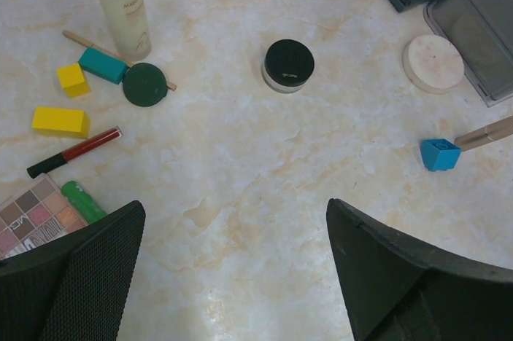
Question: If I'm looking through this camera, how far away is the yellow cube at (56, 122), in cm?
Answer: about 33.2 centimeters

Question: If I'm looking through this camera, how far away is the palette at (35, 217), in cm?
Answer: about 32.1 centimeters

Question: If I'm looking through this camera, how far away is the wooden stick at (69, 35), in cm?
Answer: about 38.2 centimeters

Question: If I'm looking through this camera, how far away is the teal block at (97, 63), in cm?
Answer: about 36.7 centimeters

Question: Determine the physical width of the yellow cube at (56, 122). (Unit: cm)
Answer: about 3.0 centimeters

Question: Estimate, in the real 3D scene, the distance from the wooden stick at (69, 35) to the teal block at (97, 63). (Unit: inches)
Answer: about 2.3 inches

